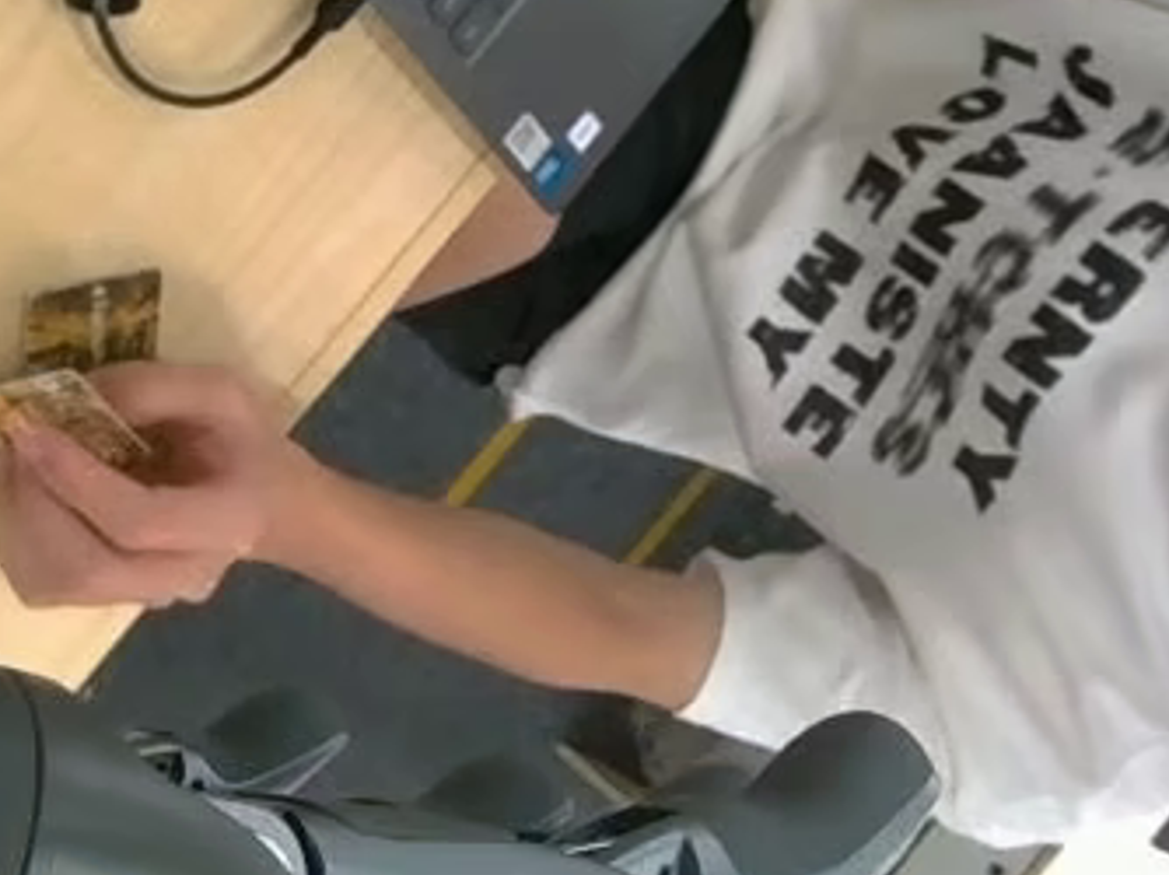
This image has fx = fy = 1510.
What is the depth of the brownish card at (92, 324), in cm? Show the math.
Actual size ≈ 4.8 cm
Opposite edges: (24, 336), (158, 313)
Size in the image = sqrt((158 - 24)^2 + (336 - 313)^2) = 136 px
Distance from the camera = focal length * actual size / size in the image = 1510 * 4.8 / 136 = 53.3 cm
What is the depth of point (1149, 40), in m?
0.715
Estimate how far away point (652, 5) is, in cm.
62.8
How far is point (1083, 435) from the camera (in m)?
0.671
